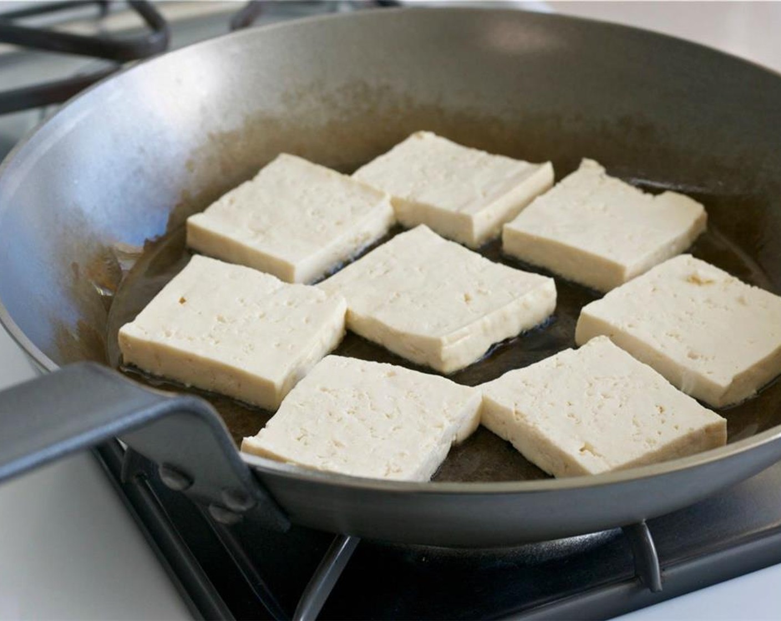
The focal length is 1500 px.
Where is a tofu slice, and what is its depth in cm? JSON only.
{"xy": [597, 414], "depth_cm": 48.2}
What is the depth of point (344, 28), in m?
0.632
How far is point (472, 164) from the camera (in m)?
0.611
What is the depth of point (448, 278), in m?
0.550
